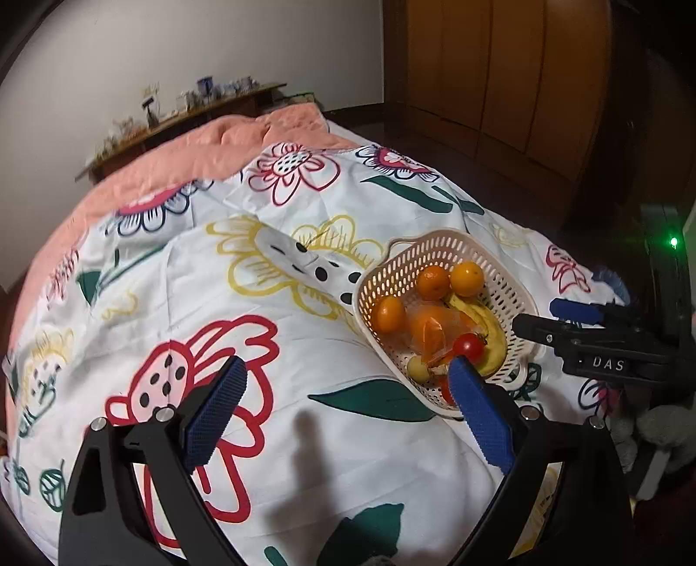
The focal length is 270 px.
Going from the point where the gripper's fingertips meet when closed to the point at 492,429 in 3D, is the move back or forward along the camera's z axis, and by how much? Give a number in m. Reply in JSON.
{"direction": "back", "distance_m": 0.063}

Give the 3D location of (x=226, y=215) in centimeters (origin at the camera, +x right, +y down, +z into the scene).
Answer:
(-18.1, -10.6, 36.9)

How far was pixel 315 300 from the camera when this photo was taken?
225mm

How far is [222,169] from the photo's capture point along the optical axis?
0.558m

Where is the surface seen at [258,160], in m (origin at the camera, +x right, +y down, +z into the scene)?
(-0.176, -0.250, 0.477)

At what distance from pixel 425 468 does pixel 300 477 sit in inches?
2.59

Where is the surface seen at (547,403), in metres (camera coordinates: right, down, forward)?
(0.209, 0.122, 0.199)

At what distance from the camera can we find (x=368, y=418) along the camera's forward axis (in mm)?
138

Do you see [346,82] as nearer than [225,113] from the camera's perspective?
No

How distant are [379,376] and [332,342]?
0.041 meters

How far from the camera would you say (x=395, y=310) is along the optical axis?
25.9 centimetres

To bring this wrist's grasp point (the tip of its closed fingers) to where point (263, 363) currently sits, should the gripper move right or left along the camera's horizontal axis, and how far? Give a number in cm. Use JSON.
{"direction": "left", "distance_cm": 5.4}

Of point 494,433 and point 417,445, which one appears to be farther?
point 417,445

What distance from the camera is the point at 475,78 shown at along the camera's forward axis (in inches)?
47.71

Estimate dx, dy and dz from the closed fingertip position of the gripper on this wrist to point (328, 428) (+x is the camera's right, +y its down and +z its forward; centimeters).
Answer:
(-0.9, 4.4, 0.2)

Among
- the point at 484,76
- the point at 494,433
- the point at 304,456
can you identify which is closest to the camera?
the point at 494,433

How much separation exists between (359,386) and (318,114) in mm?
1257

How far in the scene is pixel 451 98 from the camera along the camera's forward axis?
4.900ft

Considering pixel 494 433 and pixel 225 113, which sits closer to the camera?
pixel 494 433

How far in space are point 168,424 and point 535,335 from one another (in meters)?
0.210

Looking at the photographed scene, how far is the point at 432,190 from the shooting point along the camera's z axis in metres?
0.458

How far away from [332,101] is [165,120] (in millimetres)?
1847

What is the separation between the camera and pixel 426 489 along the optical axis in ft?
0.334

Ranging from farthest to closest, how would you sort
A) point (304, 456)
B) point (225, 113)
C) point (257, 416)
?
point (225, 113)
point (257, 416)
point (304, 456)

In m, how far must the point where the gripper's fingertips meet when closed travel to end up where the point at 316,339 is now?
0.057

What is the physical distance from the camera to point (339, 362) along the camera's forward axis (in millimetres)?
172

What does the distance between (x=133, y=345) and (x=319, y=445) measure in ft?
0.630
